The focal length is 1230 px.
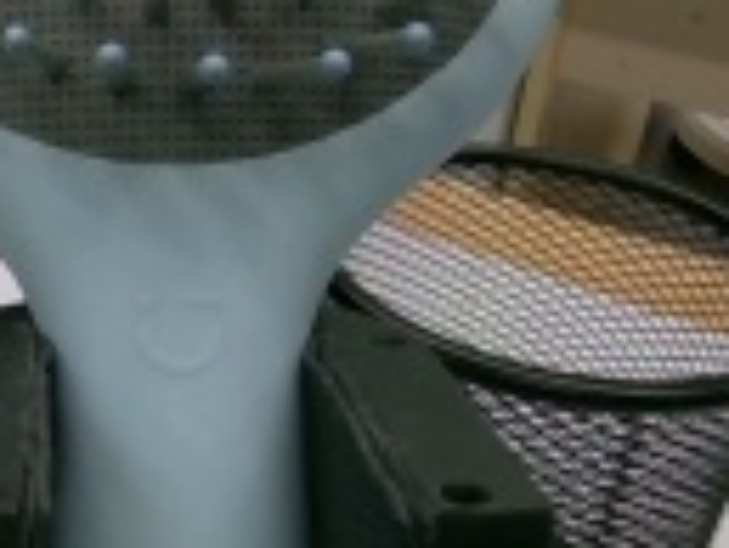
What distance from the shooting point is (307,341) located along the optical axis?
88 mm

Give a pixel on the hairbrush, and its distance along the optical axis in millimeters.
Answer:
(178, 358), 81 millimeters

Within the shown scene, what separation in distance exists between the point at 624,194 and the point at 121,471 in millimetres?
200

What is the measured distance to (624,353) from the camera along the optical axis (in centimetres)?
26.5

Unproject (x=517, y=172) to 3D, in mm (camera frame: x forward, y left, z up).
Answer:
(269, -30, 21)

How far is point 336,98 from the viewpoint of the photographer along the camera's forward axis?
8.6 centimetres

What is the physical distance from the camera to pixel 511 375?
0.655 ft

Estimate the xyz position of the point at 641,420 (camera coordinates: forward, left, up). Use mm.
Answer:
(204, -41, -23)

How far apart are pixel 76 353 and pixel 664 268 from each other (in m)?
0.196

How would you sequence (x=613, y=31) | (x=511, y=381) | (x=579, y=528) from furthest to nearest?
(x=613, y=31)
(x=579, y=528)
(x=511, y=381)

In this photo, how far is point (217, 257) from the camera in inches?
3.24

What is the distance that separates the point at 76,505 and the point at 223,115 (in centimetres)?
2.8

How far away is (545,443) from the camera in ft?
0.679

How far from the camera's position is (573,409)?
201 millimetres

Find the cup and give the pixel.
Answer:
[613, 358]

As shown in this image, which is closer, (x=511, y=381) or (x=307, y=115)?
(x=307, y=115)

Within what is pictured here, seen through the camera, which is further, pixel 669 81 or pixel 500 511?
pixel 669 81

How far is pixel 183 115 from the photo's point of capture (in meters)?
0.082

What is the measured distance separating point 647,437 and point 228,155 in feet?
0.456
